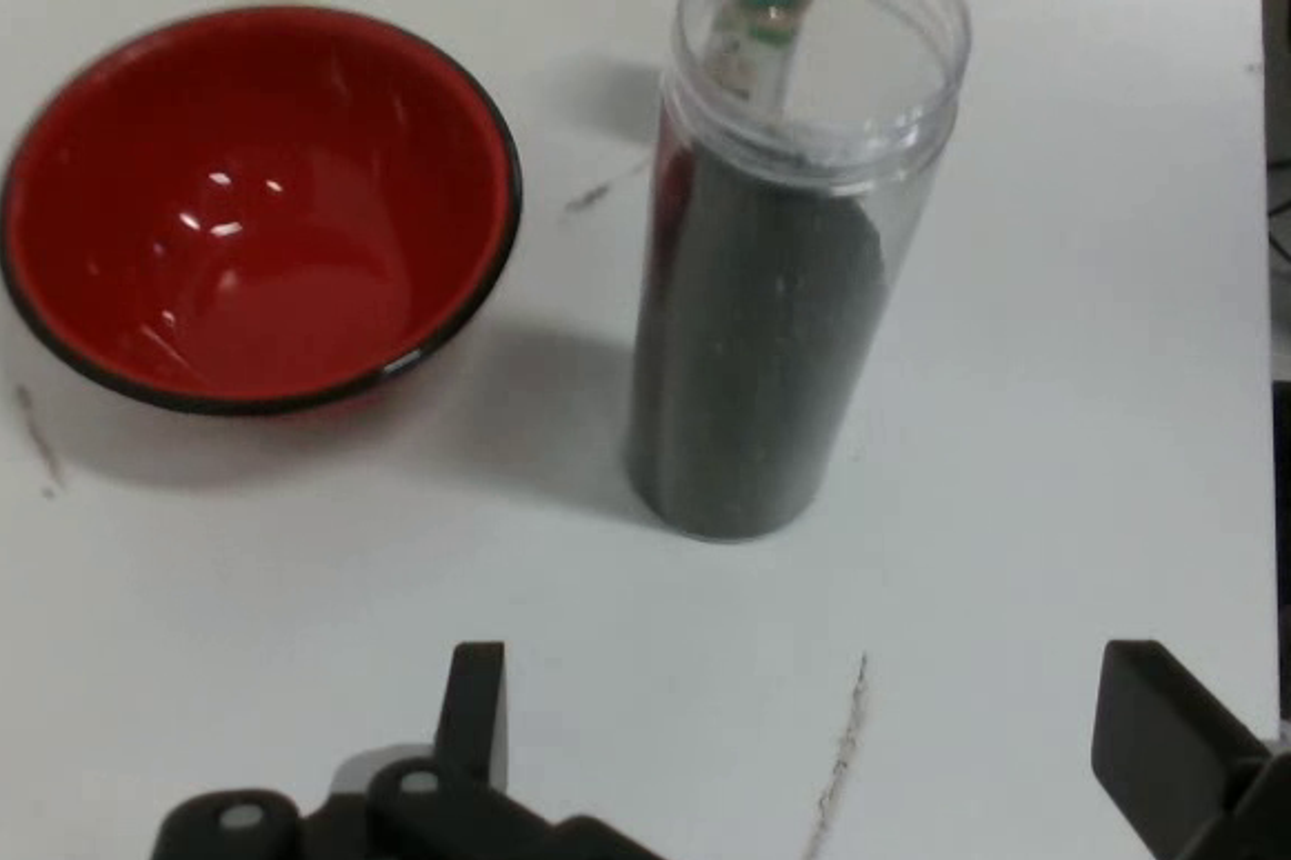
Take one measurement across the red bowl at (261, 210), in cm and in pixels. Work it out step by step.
Physical size ≈ 15.2 cm
Edges: (1, 210), (518, 210)
Apparent size = 518 - 1 = 517 px
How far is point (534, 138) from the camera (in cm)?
49.6
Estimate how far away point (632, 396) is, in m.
0.404
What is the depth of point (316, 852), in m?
0.133
